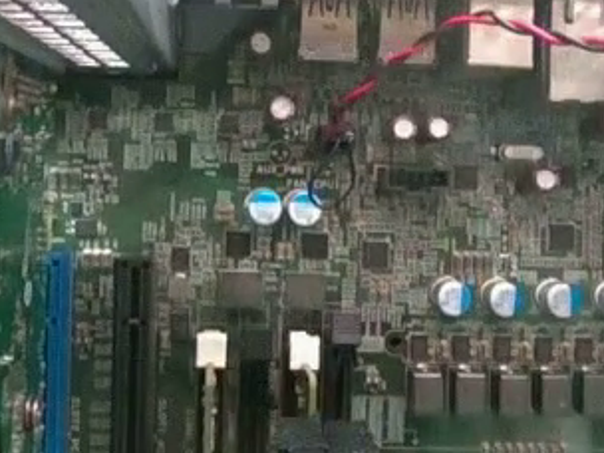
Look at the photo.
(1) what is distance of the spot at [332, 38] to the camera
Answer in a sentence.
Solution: The spot at [332, 38] lies at roughly 6.9 in from the camera.
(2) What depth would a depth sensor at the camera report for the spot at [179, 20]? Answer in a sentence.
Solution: The spot at [179, 20] sits 6.9 in from the camera.
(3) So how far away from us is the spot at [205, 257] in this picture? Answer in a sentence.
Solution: From where the picture was taken, the spot at [205, 257] is about 7.5 in away.
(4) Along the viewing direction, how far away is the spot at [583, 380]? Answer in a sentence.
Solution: The camera sees the spot at [583, 380] at a depth of 7.7 in.
